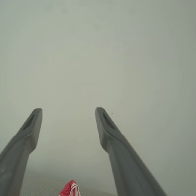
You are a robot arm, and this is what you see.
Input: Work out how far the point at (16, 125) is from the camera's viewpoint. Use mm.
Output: 438
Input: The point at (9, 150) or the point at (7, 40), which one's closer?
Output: point at (9, 150)
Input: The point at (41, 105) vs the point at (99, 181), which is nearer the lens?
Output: point at (41, 105)
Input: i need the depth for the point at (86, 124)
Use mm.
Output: 473
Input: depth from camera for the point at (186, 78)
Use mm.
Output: 475
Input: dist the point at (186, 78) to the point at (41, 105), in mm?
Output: 480
